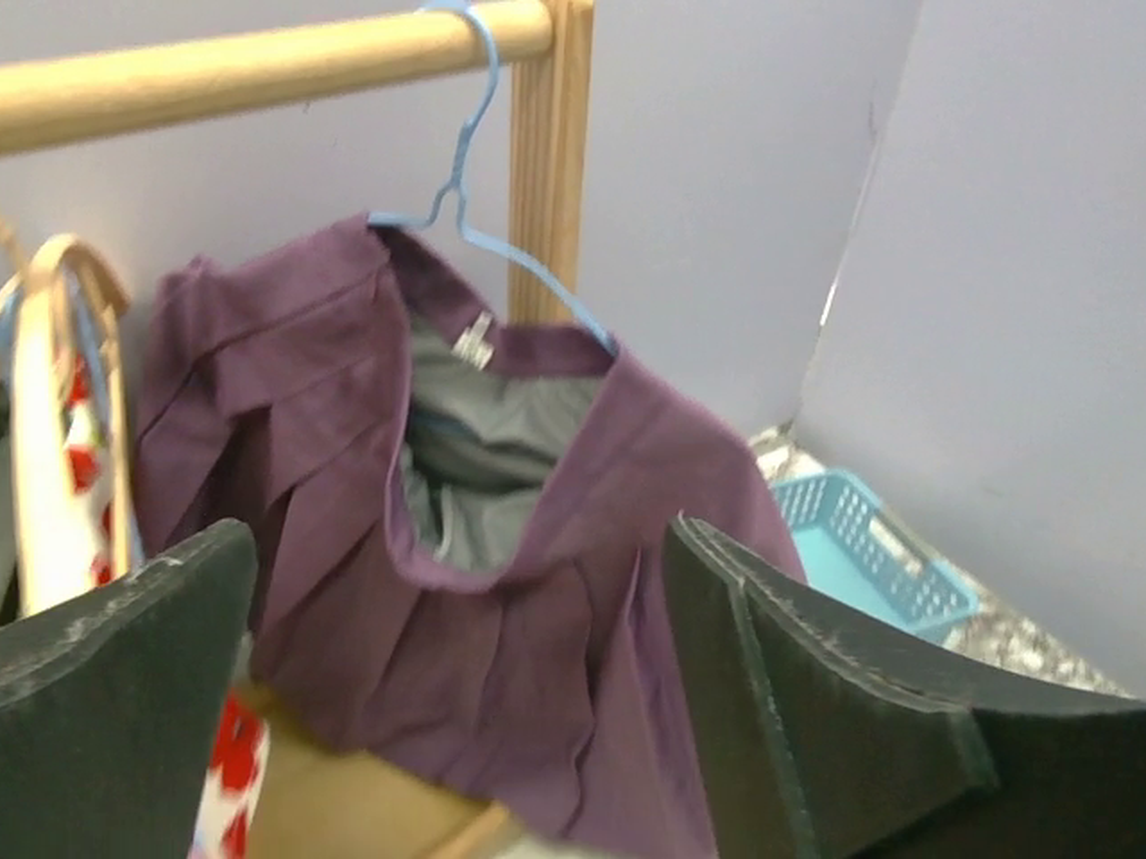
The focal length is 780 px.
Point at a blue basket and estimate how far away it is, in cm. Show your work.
Location: (869, 564)
Opposite edges: (785, 482), (945, 638)
Apparent span = sqrt((945 - 785)^2 + (638 - 482)^2) = 223 px
Physical span: about 22.3 cm
Distance = focal length * physical span / apparent span = 780 * 22.3 / 223 = 78.0 cm
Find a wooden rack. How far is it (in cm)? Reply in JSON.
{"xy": [58, 102], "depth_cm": 27.4}
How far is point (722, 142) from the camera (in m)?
0.716
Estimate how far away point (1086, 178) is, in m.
0.680
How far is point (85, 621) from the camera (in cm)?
9.2
